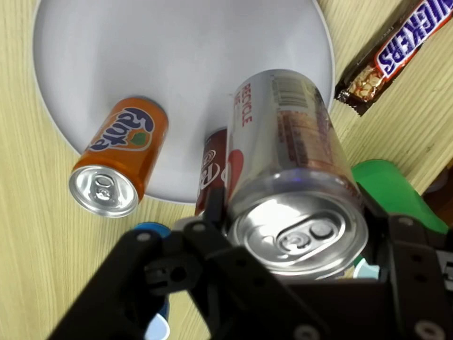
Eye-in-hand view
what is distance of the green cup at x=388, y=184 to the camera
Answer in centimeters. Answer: About 31.8 centimeters.
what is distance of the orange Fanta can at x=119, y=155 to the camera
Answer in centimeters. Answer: About 25.9 centimeters.
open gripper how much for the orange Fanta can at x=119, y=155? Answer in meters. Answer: About 0.054 meters.
